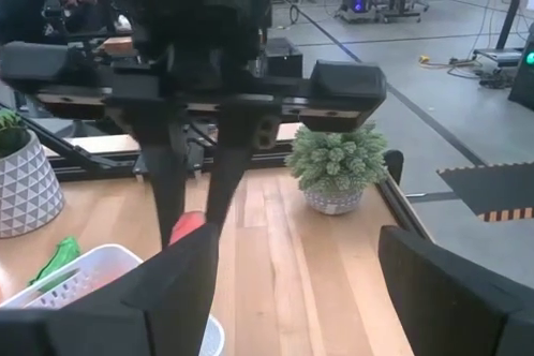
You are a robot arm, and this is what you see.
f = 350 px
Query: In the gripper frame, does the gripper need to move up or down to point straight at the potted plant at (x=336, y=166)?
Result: It's down in the gripper's frame.
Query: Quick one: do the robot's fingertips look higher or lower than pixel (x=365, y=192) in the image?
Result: In the image, the robot's fingertips appear lower than pixel (x=365, y=192).
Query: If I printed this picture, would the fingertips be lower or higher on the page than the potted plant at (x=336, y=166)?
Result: In the picture, the fingertips appear lower than the potted plant at (x=336, y=166).
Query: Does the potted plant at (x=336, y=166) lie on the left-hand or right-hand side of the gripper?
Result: Going by the photo, right.
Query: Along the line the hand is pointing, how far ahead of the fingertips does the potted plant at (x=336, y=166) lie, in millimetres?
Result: About 354 millimetres along the axis.
